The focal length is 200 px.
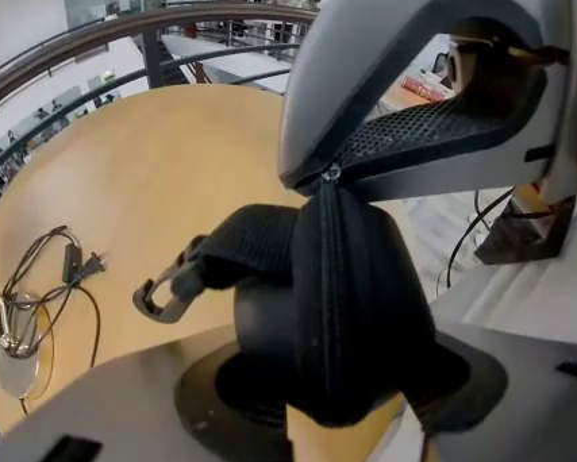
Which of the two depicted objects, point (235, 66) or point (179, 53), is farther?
point (179, 53)

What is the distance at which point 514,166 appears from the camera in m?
0.039

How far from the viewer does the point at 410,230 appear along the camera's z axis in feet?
1.122

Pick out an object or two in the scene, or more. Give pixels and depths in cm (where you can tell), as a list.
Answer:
- black glasses case (334, 303)
- grey clip (165, 292): 25.3 cm

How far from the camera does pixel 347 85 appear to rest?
3.9 centimetres

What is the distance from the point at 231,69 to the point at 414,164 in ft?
14.650

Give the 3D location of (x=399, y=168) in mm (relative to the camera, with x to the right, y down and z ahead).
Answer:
(34, -20, 56)

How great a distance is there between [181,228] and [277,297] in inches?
10.38

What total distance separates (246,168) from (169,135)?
21.8 cm

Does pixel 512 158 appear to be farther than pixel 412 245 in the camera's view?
No

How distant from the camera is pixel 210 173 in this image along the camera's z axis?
368mm

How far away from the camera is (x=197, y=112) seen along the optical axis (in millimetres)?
486

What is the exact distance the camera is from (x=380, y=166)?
5.8cm

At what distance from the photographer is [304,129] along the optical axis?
5.1cm

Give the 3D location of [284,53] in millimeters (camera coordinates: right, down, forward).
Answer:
(-212, -2958, 2772)

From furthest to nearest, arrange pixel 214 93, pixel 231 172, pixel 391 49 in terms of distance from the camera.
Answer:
pixel 214 93
pixel 231 172
pixel 391 49

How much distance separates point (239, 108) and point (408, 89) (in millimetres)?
1010

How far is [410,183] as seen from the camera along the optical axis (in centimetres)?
5.8
